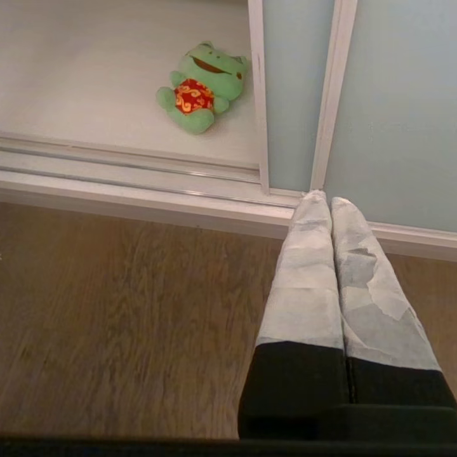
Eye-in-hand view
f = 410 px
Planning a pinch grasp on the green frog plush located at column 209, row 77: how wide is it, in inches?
6.2 inches

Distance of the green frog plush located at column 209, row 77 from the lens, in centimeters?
73.0 centimeters

